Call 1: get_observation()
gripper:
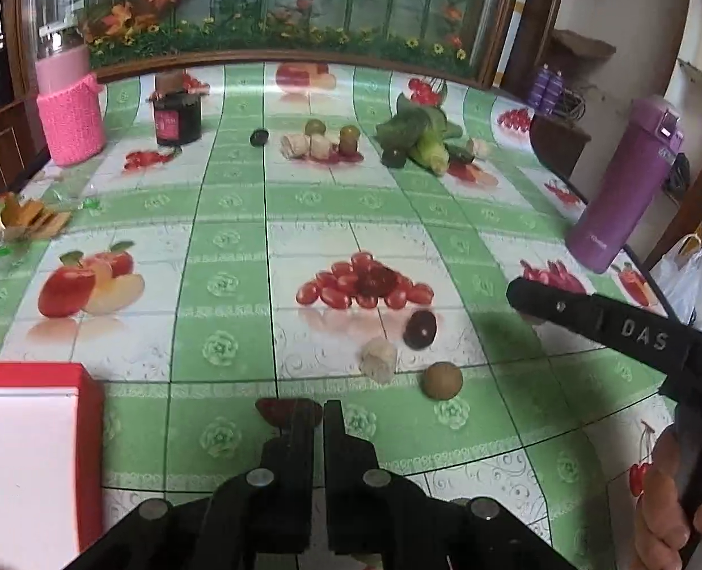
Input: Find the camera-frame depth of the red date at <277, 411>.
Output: 164 mm
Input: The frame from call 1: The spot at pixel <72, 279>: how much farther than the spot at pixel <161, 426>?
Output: 49 mm
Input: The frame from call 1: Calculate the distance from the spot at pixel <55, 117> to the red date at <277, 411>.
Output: 393 mm
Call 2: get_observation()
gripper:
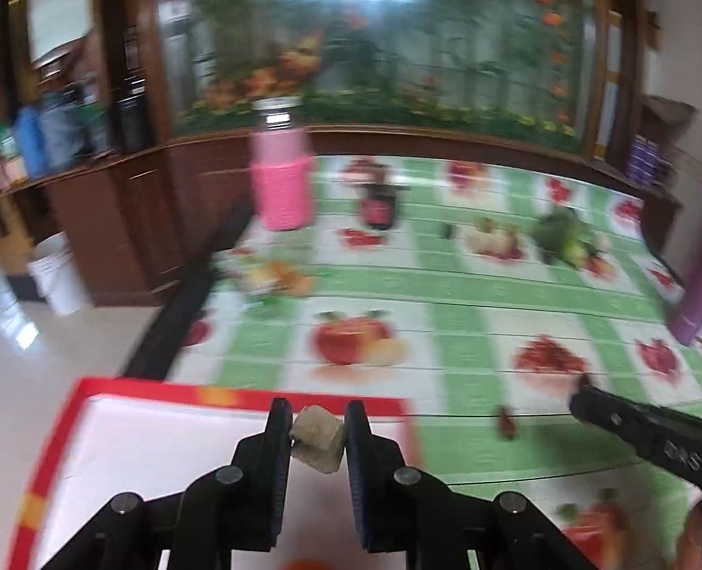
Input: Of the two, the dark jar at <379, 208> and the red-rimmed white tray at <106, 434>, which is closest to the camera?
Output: the red-rimmed white tray
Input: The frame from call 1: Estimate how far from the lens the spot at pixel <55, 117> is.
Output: 249 mm
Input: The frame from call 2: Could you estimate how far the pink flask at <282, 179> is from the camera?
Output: 443 mm
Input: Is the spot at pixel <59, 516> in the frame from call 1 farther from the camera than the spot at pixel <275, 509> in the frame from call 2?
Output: yes
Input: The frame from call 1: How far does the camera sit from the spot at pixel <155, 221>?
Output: 248 mm
